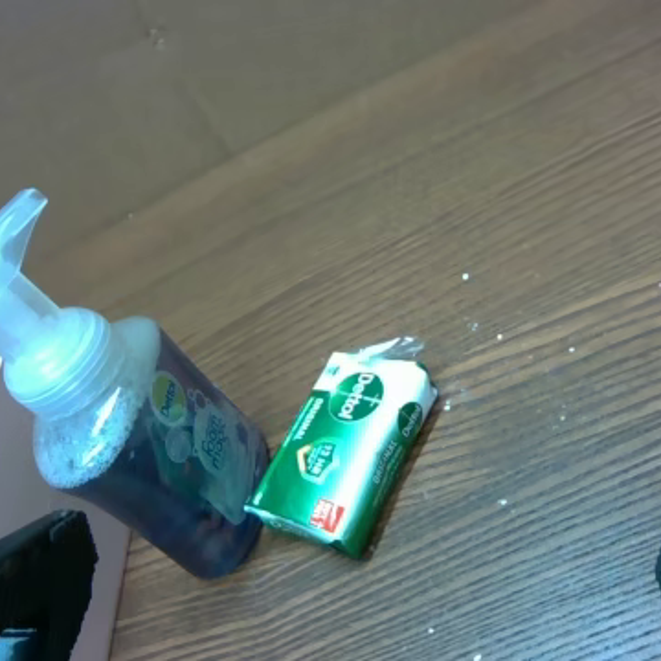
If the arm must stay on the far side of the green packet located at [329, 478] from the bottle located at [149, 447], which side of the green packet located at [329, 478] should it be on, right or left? right
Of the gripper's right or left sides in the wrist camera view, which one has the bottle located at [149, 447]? left
